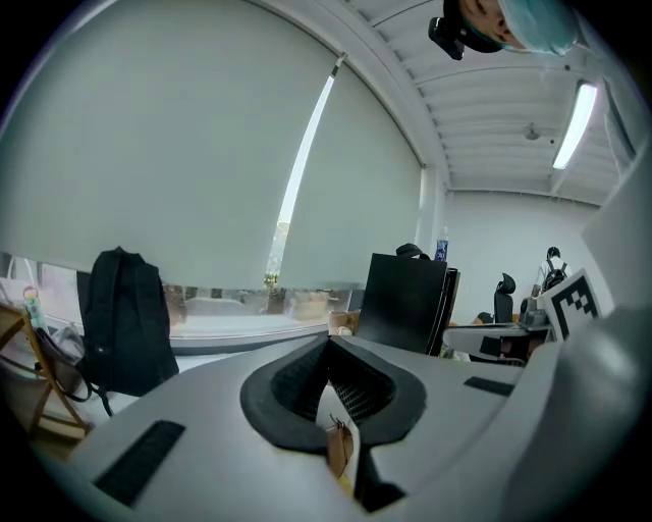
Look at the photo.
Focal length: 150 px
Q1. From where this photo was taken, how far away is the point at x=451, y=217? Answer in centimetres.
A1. 242.2cm.

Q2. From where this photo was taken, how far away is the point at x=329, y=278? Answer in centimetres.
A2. 92.2cm.

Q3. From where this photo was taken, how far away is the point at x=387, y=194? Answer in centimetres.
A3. 126.6cm.

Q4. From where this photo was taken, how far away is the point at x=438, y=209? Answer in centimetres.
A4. 198.4cm.

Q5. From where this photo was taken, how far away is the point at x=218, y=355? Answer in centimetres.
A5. 59.8cm.

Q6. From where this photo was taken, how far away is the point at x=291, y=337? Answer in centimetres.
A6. 91.0cm.

